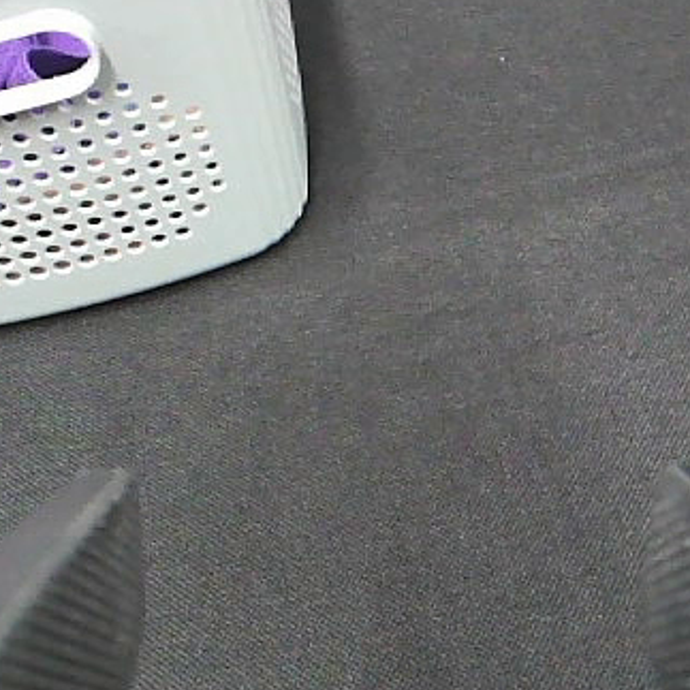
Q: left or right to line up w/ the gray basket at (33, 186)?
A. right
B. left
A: B. left
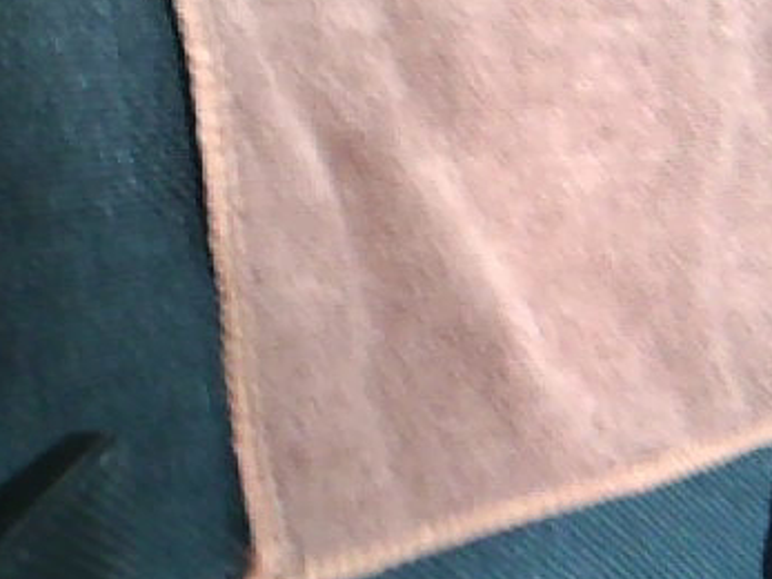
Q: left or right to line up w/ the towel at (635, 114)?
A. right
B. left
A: A. right
